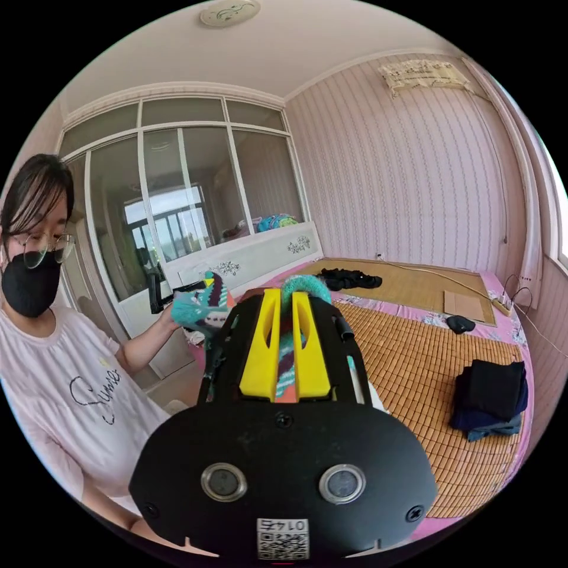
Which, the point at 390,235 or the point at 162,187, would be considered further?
the point at 390,235

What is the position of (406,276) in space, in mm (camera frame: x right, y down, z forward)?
(1040, -112, 1202)

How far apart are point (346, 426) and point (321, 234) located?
7.599ft

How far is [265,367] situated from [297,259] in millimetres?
1952

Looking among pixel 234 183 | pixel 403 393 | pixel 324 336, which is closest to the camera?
pixel 324 336

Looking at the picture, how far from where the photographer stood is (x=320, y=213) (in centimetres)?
202.7

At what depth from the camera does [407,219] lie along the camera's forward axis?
1305 millimetres

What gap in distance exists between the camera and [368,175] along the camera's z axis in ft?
4.53

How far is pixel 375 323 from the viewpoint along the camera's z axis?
0.81 metres

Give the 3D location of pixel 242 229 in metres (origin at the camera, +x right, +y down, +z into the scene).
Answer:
(-0.445, -0.630, 1.635)

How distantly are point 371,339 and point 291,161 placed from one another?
90.75 inches

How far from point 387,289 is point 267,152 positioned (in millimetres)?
2044

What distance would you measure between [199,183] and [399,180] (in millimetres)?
1933

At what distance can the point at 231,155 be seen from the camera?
1327 millimetres

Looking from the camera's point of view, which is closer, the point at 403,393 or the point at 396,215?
the point at 403,393

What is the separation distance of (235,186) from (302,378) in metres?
1.87

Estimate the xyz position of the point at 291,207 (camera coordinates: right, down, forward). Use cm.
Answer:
(8.1, -110.0, 208.0)

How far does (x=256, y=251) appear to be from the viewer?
1.62 metres

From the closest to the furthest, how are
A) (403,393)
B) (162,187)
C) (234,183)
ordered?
(403,393) → (162,187) → (234,183)

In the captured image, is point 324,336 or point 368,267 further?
point 368,267

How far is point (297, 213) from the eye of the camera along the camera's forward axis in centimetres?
213.9

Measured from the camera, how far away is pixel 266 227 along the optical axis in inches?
77.64

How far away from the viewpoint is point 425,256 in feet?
4.29
